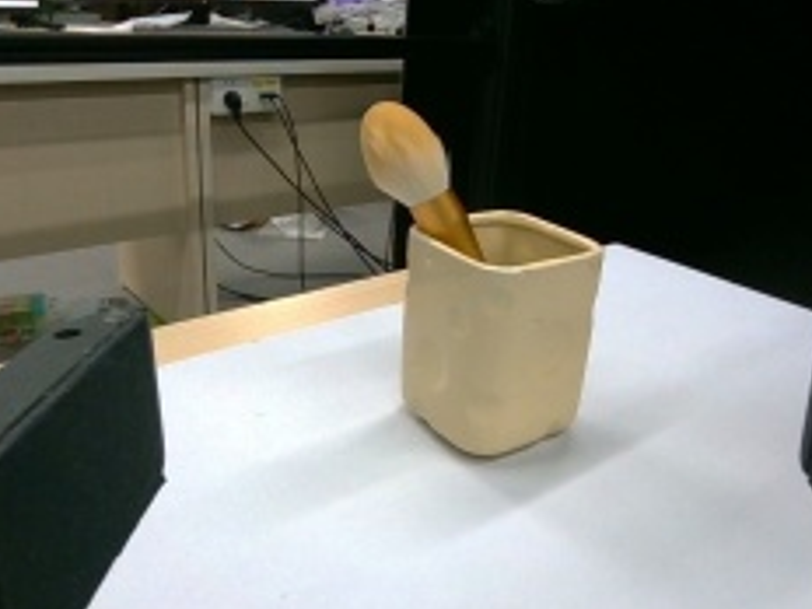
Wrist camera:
- distance camera the cup at 498,316
Reply in plain English.
- The distance between the lens and the cup at 498,316 is 0.36 m.
- distance camera the brush at 404,155
Reply in plain English.
- The distance between the lens and the brush at 404,155 is 0.37 m.
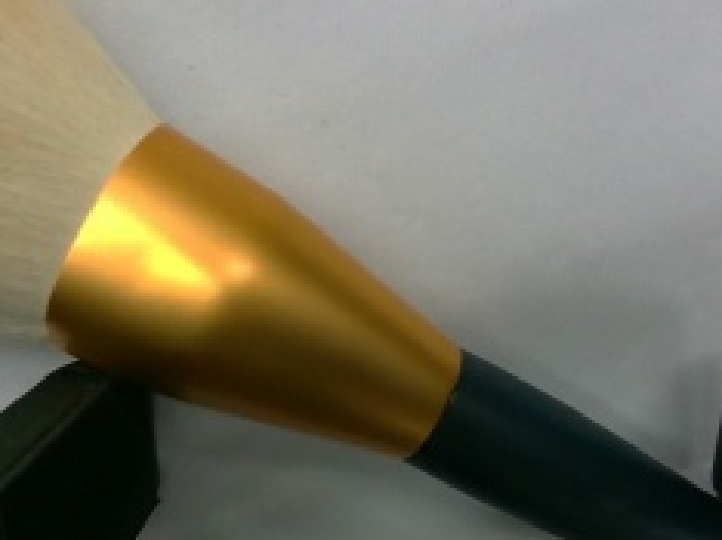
- distance camera the gold ferrule at 211,300
Reply in plain English.
- The distance between the lens and the gold ferrule at 211,300 is 0.07 m.
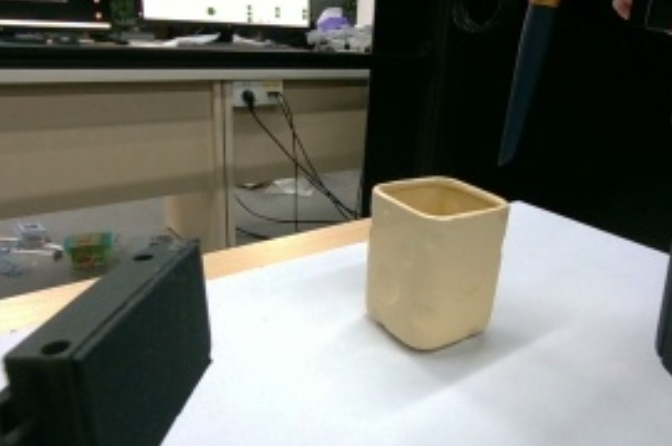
- distance camera the cup at 437,219
Reply in plain English.
- The distance between the lens and the cup at 437,219 is 0.35 m.
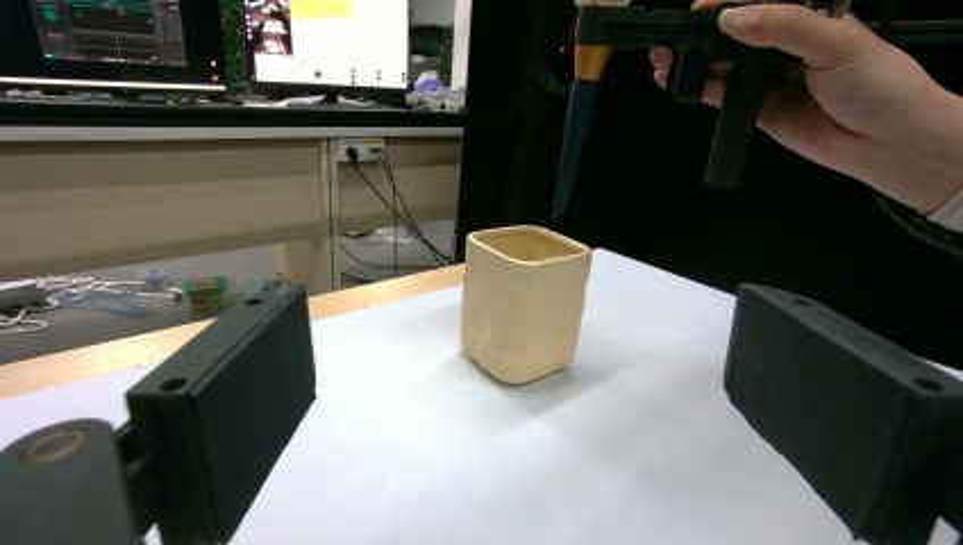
- distance camera the cup at 525,264
Reply in plain English.
- The distance between the lens and the cup at 525,264 is 0.35 m.
